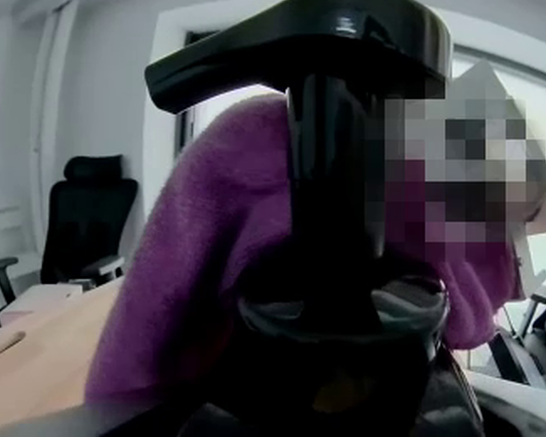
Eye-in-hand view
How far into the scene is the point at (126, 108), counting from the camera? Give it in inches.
50.7 inches.
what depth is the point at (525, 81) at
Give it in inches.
35.8 inches.
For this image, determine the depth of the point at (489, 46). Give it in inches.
34.8 inches.
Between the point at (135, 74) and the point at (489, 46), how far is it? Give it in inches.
71.6 inches.
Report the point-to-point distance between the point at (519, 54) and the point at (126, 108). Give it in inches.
81.1 inches.
